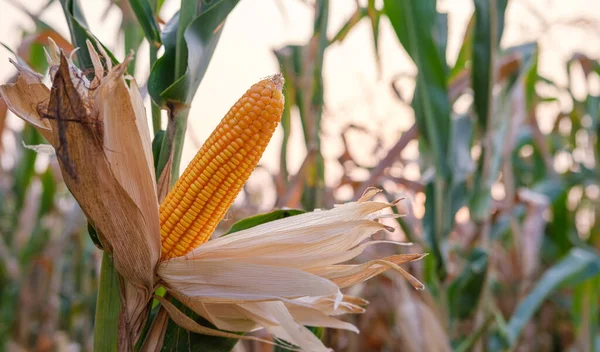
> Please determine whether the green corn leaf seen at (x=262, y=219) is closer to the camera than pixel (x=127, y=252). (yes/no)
No
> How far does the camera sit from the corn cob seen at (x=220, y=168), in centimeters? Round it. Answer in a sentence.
The corn cob seen at (x=220, y=168) has a depth from the camera of 65 centimeters.
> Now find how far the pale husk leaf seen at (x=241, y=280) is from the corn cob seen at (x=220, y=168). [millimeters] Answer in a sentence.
A string stretched from the corn cob seen at (x=220, y=168) to the pale husk leaf seen at (x=241, y=280) would measure 86 millimeters.
